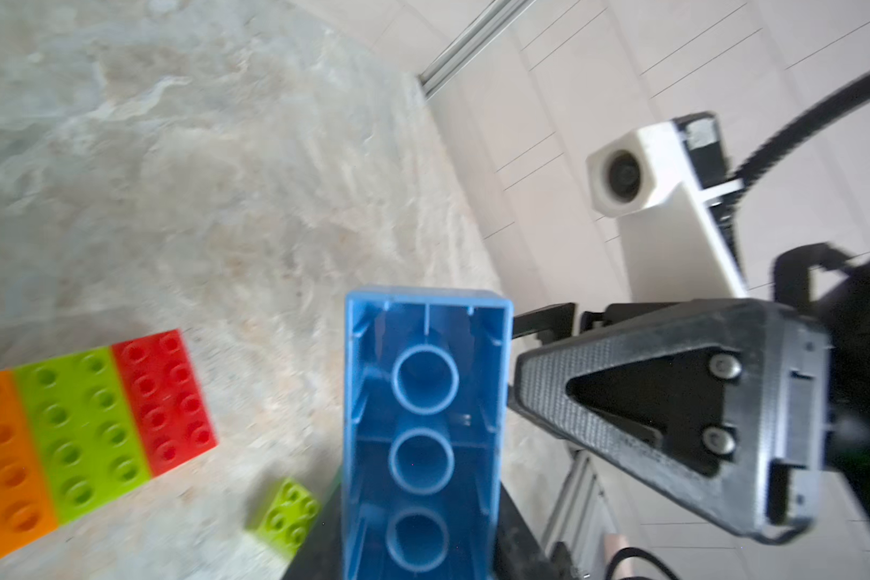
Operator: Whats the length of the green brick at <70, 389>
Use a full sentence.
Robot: Physically, the green brick at <70, 389> is about 0.062 m in length.
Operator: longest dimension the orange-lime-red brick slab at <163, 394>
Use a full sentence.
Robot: Measured end to end, the orange-lime-red brick slab at <163, 394> is approximately 0.063 m.
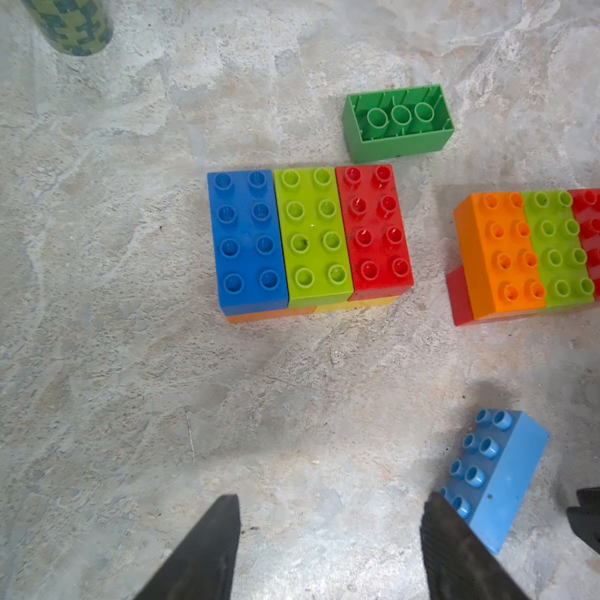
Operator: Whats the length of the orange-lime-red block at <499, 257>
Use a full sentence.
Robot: Physically, the orange-lime-red block at <499, 257> is about 0.062 m in length.
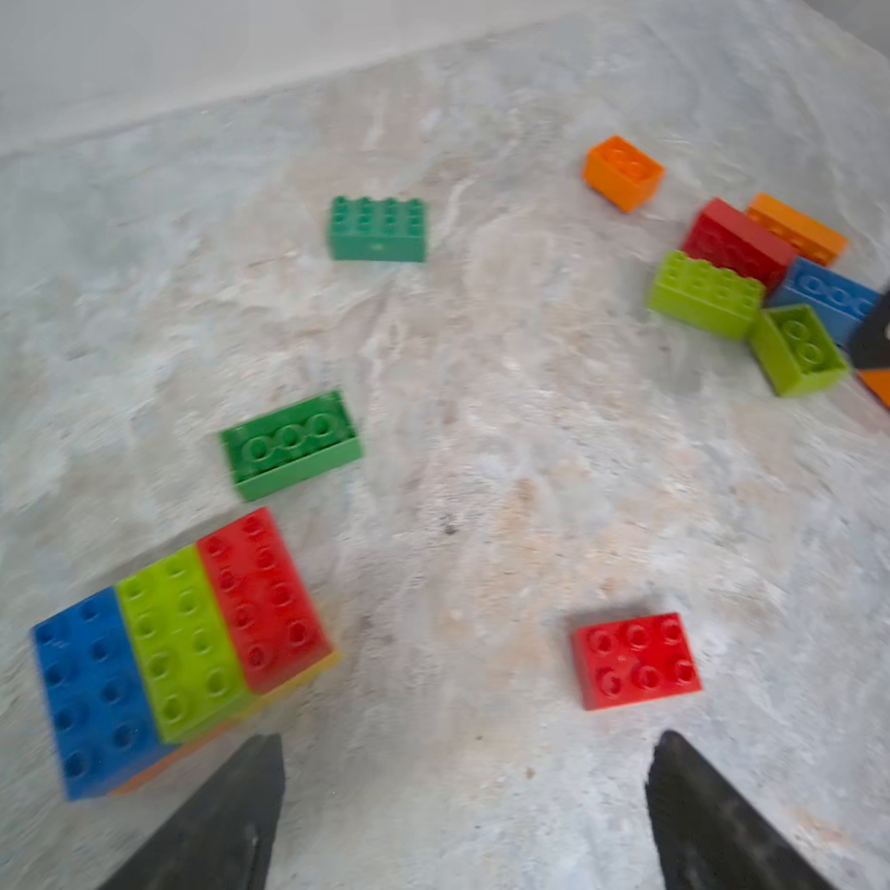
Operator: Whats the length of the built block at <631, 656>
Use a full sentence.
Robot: Physically, the built block at <631, 656> is about 0.049 m in length.
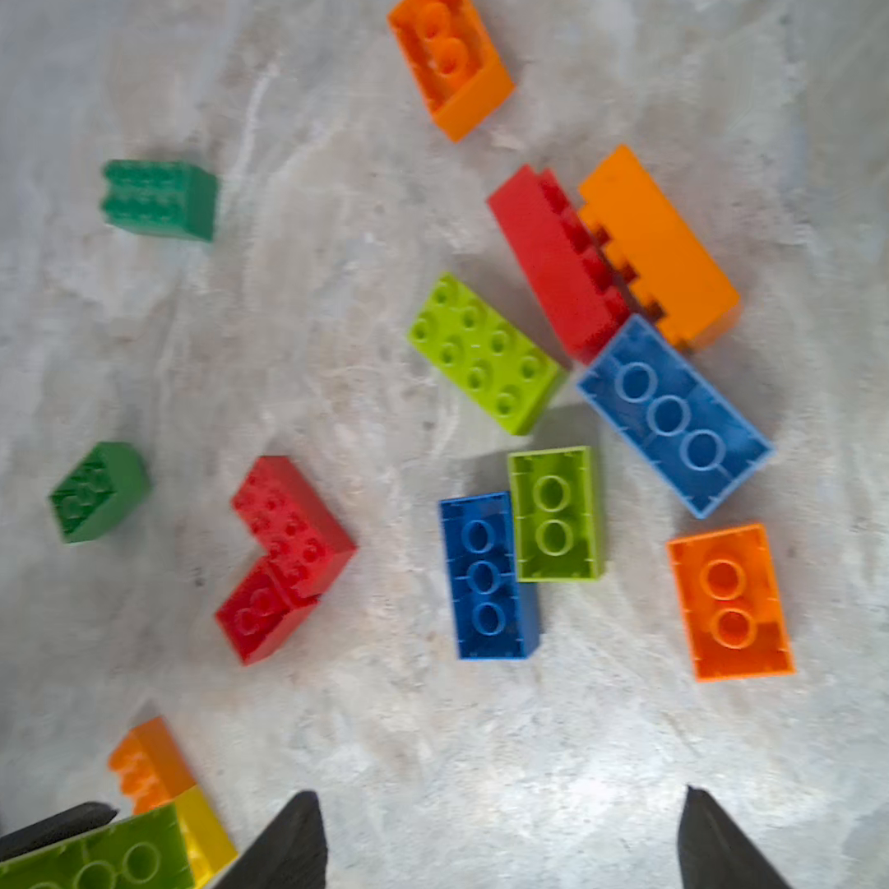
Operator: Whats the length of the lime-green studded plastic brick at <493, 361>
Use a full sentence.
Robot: Physically, the lime-green studded plastic brick at <493, 361> is about 0.066 m in length.
